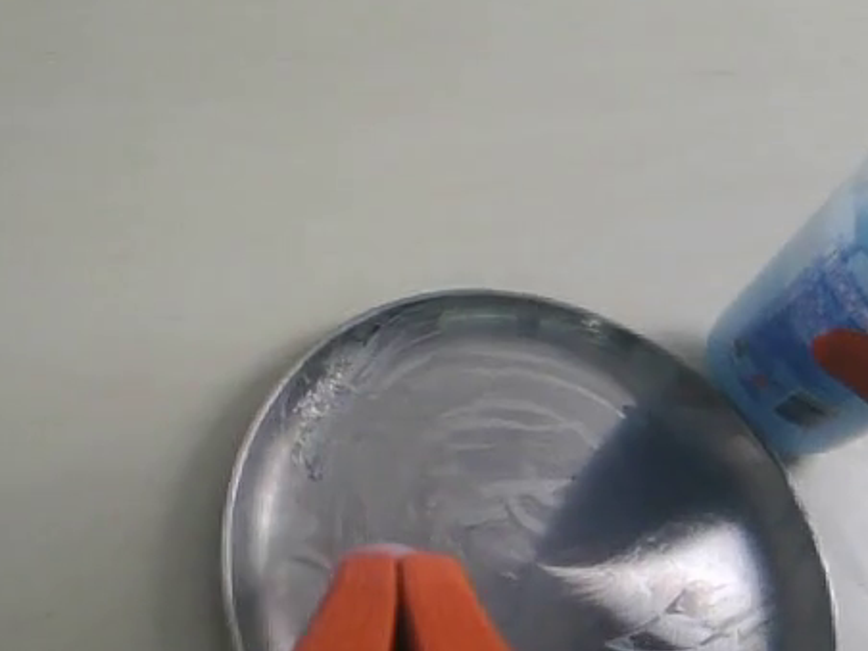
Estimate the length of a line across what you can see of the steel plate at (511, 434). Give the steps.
True size ≈ 25.7 cm
Edges: (247, 439), (834, 646)
Size in the image = √((834 - 247)² + (646 - 439)²) = 622 px
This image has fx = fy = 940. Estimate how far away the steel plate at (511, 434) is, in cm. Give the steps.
Distance = focal length × true size / size in the image = 940 × 25.7 / 622 = 38.8 cm
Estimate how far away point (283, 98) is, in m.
0.51
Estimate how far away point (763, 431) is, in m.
0.46
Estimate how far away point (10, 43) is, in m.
0.48
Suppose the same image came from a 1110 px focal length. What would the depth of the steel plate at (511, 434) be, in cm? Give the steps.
Distance = focal length × true size / size in the image = 1110 × 25.7 / 622 = 45.9 cm
